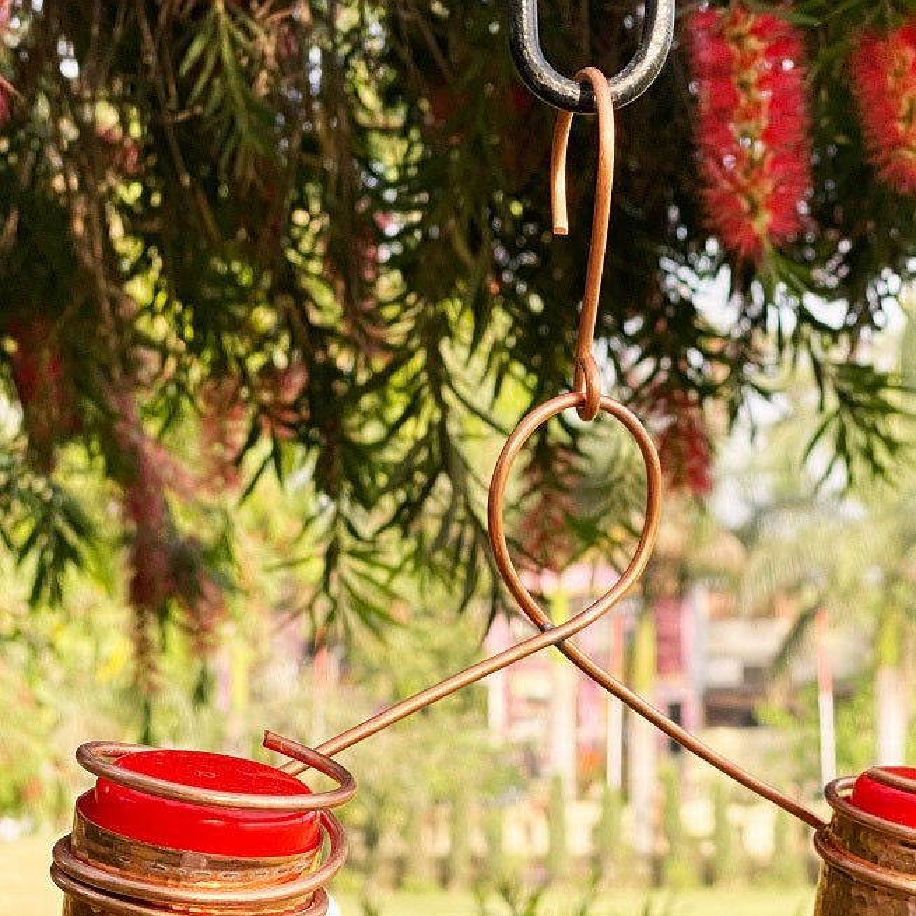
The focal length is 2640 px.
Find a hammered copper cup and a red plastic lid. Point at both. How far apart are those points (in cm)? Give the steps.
Hammered copper cup: pixel (192, 890), depth ≈ 54.3 cm
Red plastic lid: pixel (204, 817), depth ≈ 53.8 cm
Difference in the image plane ≈ 1.6 cm
Depth difference = 54.3 - 53.8 = 0.5 cm
Straight-line distance = √(difference in the image plane² + depth difference²) = √(1.6² + 0.5²) = 1.7 cm
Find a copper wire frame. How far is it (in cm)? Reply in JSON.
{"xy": [561, 638], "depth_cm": 59.9}
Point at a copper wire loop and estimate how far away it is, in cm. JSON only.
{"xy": [599, 228], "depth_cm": 55.8}
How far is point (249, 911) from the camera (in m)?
0.549
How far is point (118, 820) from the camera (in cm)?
54.6
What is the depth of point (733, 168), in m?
0.805
